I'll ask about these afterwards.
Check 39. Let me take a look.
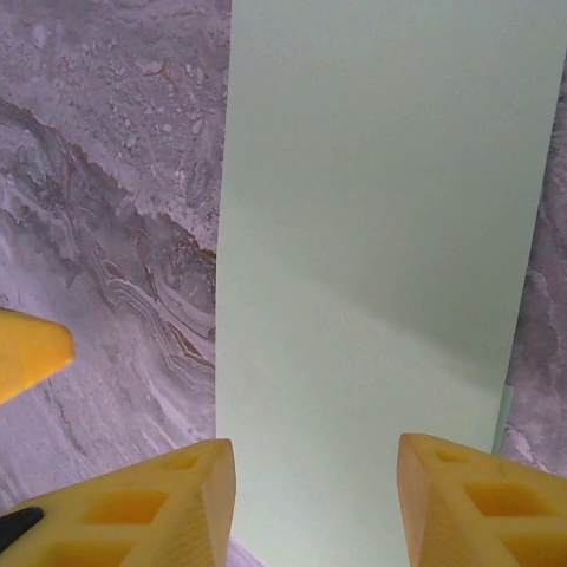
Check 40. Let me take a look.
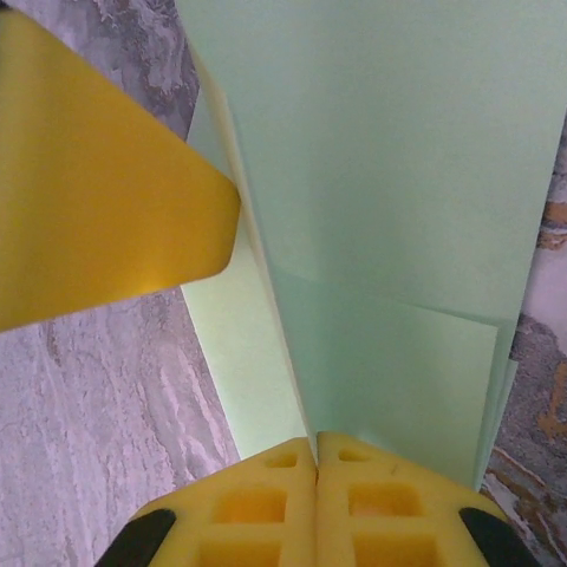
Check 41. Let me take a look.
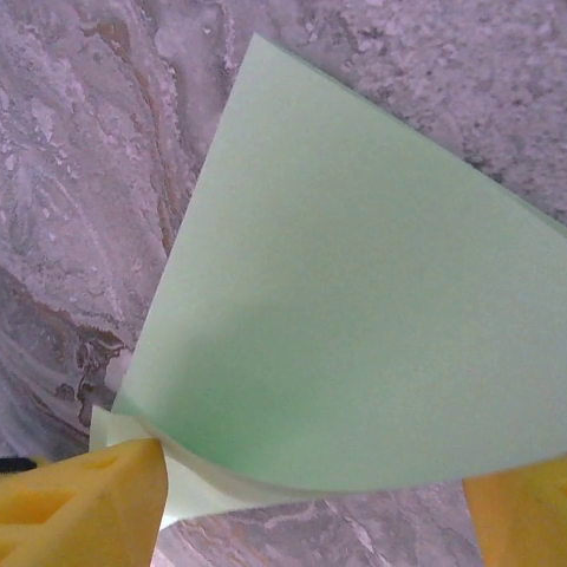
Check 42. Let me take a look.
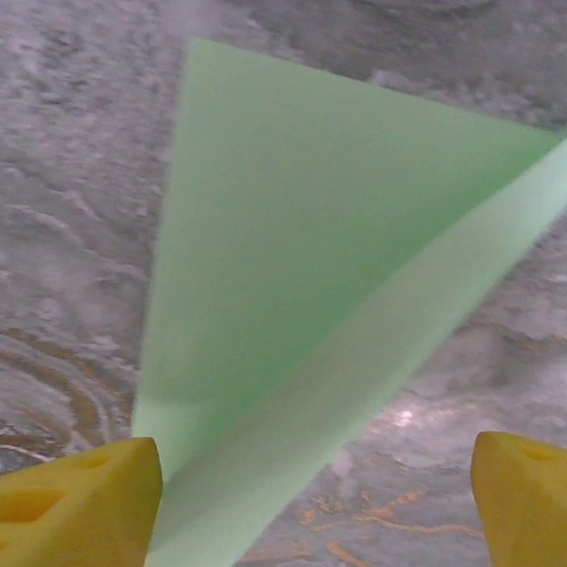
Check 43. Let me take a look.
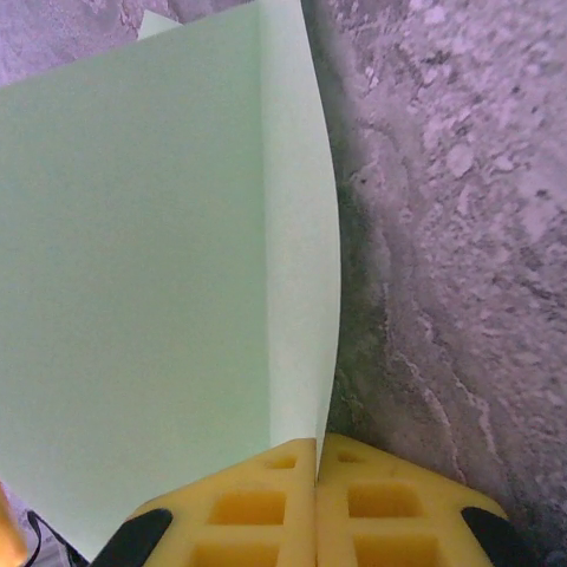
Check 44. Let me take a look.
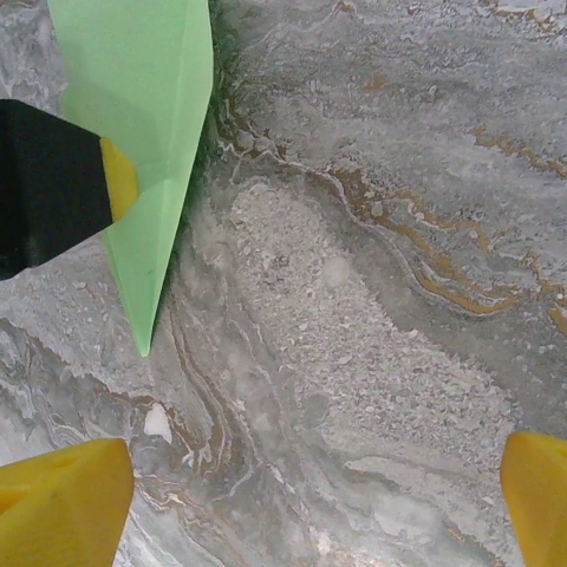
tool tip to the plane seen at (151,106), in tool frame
The fingertips need to go 8.3 centimetres to the left, 5.4 centimetres up and 18.4 centimetres forward.

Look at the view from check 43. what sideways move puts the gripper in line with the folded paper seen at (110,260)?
Approximately 3.6 centimetres to the left.

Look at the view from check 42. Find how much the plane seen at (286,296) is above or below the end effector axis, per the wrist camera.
Roughly 2.4 centimetres up.

